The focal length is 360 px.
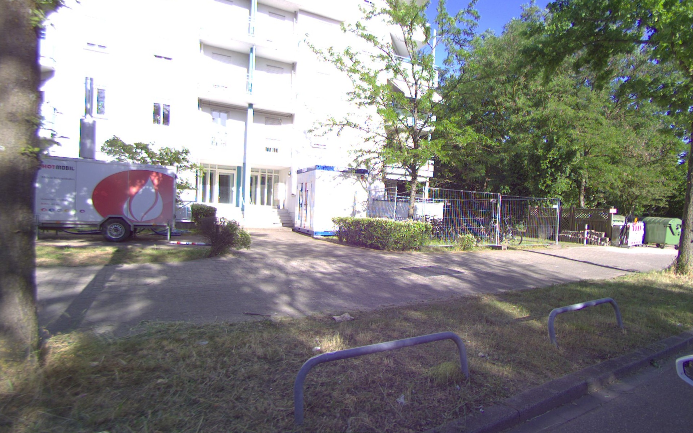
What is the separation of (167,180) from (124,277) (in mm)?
5057

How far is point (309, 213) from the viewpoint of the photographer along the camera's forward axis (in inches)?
607

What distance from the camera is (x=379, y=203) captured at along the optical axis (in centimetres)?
2083

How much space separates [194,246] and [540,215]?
18.7 meters

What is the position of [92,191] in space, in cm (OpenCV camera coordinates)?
(-673, -71, 933)

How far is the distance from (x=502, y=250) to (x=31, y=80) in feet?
39.1

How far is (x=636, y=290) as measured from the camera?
6793mm

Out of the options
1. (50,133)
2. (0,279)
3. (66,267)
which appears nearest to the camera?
(50,133)

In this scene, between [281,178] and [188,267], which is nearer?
[188,267]

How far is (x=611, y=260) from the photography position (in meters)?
11.3

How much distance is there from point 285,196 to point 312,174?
246 inches

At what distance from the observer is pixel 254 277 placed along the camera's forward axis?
20.5 ft

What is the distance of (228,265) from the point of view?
707cm

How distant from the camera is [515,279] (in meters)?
7.54

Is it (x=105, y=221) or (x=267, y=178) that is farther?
(x=267, y=178)

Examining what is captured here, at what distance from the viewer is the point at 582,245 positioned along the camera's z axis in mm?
15061

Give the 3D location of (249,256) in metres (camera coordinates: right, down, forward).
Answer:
(-2.27, 0.82, 8.07)

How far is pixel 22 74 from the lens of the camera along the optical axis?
2406 mm

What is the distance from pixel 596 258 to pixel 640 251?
438 centimetres

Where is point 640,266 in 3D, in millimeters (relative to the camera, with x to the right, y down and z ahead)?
(8687, 1340, 10583)

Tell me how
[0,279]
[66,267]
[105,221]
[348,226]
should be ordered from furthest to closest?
1. [348,226]
2. [105,221]
3. [66,267]
4. [0,279]

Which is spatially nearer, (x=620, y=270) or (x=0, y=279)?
(x=0, y=279)

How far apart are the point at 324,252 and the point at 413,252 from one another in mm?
2677
